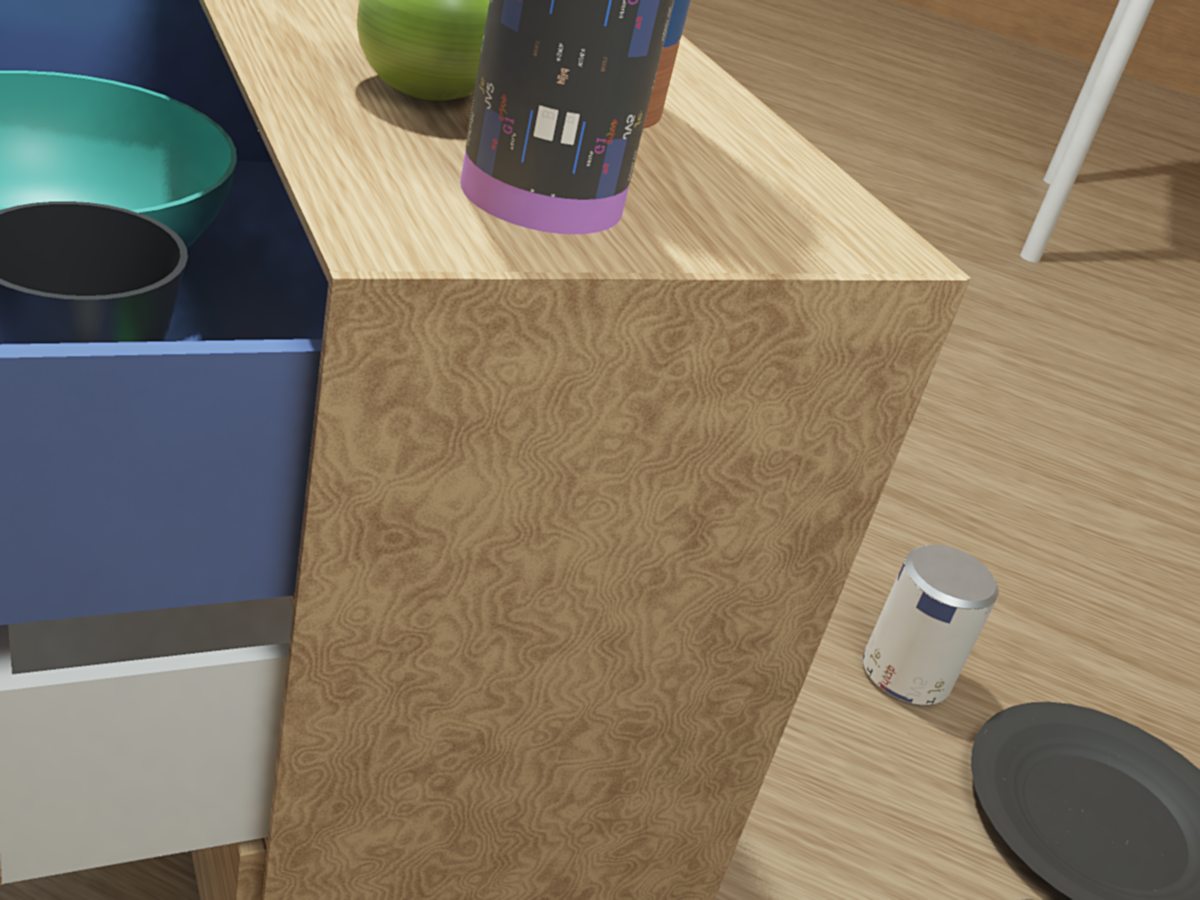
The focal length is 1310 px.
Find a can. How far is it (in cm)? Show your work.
Pixel: (930, 624)
Endpoints: (892, 696), (964, 552)
Span in pixels = √((964 − 892)² + (696 − 552)²) = 161 px
Physical span ≈ 12.7 cm
Distance from the camera = focal length × physical span ÷ span in pixels = 1310 × 12.7 ÷ 161 = 103.3 cm
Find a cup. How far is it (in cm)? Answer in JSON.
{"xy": [86, 266], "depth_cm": 61.9}
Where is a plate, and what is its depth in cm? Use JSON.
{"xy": [1091, 802], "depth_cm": 98.0}
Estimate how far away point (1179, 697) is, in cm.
111.5
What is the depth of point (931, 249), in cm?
58.5
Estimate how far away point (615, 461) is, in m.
0.547
